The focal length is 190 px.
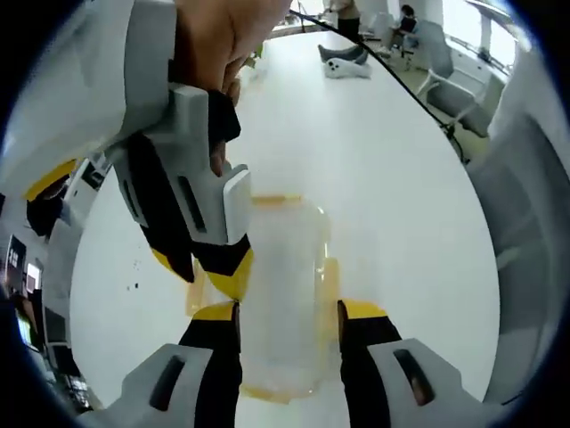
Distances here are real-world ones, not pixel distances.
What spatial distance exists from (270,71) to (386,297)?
0.728 metres

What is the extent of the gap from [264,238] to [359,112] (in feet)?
0.998

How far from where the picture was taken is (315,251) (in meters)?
0.216

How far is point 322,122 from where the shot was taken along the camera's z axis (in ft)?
1.070

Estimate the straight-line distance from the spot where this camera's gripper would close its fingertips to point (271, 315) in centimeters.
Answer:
9.3

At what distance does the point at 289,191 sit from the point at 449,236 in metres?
0.235

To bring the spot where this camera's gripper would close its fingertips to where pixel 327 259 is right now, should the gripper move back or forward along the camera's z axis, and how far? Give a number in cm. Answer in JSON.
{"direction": "forward", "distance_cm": 8.5}

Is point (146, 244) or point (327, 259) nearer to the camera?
point (327, 259)

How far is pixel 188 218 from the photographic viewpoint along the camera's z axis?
7.4 centimetres

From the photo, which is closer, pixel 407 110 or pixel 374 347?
pixel 374 347

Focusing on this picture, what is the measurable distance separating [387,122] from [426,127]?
8.8 cm

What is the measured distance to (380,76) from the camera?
40.3 cm

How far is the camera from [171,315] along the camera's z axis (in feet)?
0.682

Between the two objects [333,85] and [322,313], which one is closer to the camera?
[322,313]

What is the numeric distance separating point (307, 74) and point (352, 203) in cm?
47.6

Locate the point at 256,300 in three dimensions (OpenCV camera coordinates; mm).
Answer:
(-39, 100, 202)

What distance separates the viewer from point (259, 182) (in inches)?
11.20

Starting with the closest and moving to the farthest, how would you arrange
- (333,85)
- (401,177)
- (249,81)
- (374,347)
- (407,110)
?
(374,347), (401,177), (407,110), (333,85), (249,81)

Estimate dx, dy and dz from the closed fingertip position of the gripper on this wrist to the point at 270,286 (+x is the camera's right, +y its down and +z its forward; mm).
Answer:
(-20, 32, 82)

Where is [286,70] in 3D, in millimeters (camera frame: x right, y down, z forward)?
(-12, -492, 513)

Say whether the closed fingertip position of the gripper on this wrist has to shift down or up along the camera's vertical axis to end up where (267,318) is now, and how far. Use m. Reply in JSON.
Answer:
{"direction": "down", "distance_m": 0.066}

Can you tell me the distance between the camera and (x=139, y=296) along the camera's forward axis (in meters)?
0.231

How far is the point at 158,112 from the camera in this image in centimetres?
4.1

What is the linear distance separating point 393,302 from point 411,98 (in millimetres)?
454

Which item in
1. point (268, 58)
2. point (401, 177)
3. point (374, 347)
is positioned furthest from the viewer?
point (268, 58)

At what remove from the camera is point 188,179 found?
0.061 meters

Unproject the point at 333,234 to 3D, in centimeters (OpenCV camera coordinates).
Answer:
(5.2, 2.3, 22.2)
